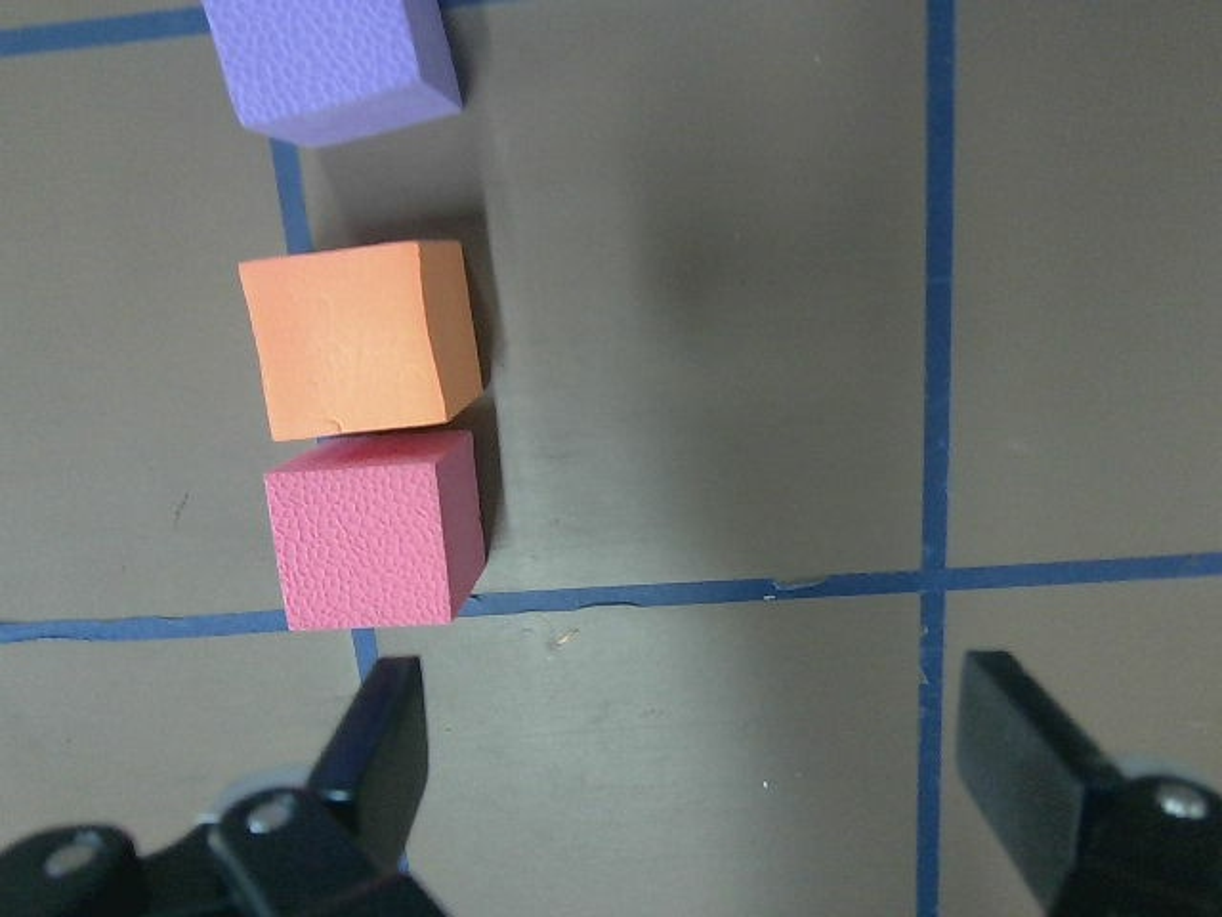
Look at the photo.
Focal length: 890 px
Is the orange block at pixel (363, 329) narrow enough to fit in a gripper that opens to 100 mm? Answer: yes
Compared with the orange block at pixel (363, 329), is the purple block at pixel (319, 71) down or up in the picture? Answer: up
Say whether the orange block at pixel (363, 329) appears up or down from the pinkish-red block at pixel (375, 514) in the image. Answer: up
Which side of the image should the orange block at pixel (363, 329) move toward to become horizontally centred? Answer: right
